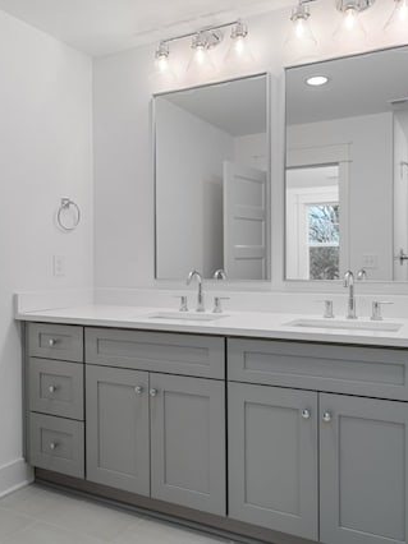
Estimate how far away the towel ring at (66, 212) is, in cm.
286.3
